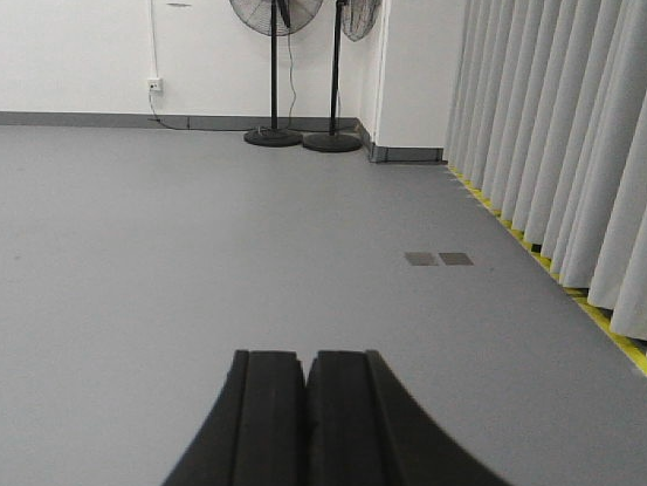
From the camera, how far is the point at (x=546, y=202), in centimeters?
222.9 cm
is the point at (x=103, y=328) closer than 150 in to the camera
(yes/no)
Yes
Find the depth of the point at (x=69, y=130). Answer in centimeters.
391.4 cm
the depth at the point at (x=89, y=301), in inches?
75.1 in
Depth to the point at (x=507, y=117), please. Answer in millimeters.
2575 mm
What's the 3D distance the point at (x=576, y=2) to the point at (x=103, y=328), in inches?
74.0 in
